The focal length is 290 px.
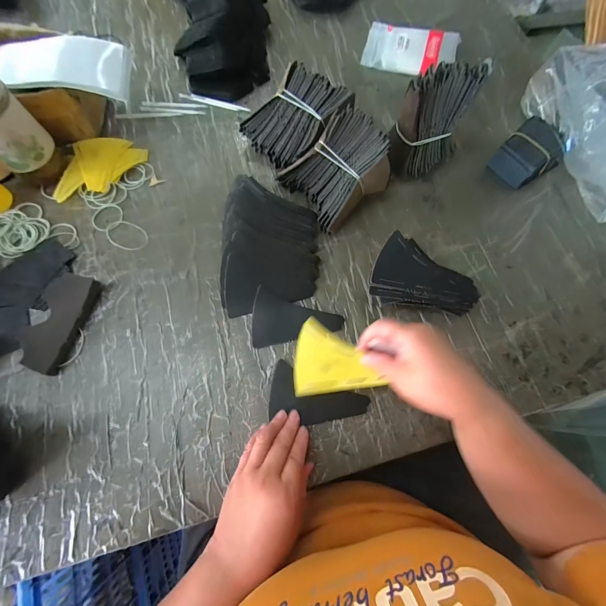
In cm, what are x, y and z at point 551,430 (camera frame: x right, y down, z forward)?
(52.6, 27.0, 61.2)

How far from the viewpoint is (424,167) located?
468 mm

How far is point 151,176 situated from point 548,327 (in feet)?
2.09

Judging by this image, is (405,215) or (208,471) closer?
(208,471)

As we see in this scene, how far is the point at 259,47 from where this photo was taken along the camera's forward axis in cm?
53.7

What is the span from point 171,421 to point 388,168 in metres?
0.44

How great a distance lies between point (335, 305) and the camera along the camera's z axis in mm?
410

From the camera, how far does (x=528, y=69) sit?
54.3 centimetres

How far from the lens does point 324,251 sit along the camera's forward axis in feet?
1.43

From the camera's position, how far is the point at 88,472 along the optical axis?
1.081ft

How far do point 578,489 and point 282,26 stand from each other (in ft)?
2.78

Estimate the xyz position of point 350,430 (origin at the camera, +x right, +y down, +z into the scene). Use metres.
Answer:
(0.058, 0.157, 0.354)

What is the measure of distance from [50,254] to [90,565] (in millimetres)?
602

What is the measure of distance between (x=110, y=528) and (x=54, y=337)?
9.18 inches

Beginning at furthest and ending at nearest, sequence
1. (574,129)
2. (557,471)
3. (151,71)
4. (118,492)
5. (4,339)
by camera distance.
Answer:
(151,71), (574,129), (4,339), (118,492), (557,471)

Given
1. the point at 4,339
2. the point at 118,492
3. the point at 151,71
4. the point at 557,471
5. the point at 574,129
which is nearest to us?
the point at 557,471

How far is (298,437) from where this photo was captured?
0.32m

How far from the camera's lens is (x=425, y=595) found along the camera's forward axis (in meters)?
0.20

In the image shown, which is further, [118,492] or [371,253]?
[371,253]

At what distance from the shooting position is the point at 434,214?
459mm

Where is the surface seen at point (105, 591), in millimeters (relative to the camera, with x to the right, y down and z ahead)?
(-395, 577, 578)

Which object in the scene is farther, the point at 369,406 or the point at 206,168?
the point at 206,168

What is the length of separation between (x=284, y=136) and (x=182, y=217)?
20.4 centimetres
